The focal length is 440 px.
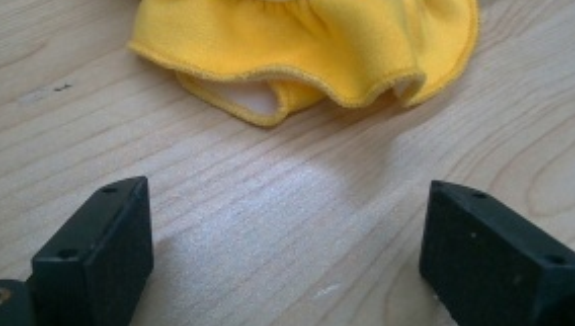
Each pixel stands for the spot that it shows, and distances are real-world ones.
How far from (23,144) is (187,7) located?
6.0cm

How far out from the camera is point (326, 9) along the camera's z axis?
0.382 ft

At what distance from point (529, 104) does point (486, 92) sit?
13 millimetres

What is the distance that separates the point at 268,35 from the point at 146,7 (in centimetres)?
3.7

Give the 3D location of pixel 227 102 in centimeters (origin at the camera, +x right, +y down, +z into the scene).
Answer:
(-1.7, -1.7, 12.6)

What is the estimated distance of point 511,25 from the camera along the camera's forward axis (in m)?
0.158

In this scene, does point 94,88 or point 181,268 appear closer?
point 181,268

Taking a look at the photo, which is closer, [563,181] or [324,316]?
[324,316]

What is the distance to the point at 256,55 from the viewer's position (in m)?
0.122

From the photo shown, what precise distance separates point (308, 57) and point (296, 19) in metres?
0.014

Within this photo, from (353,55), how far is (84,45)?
3.40 inches

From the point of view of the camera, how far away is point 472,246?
79mm

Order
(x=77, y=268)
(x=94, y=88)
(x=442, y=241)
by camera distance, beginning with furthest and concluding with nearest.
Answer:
(x=94, y=88)
(x=442, y=241)
(x=77, y=268)

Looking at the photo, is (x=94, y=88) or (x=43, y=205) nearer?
(x=43, y=205)

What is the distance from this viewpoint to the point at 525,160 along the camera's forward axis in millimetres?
128

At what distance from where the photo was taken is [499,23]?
0.158m

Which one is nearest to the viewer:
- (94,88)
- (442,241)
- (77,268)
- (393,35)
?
(77,268)

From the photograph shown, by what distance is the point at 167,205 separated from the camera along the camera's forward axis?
0.111 meters

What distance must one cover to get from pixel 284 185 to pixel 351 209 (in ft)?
0.060

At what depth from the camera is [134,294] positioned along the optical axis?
7.9cm

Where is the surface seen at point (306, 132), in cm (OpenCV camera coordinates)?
(0.5, -0.8, 12.6)

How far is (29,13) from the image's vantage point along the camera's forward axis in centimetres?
14.4

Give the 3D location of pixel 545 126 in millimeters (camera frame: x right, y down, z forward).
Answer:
(74, -10, 135)
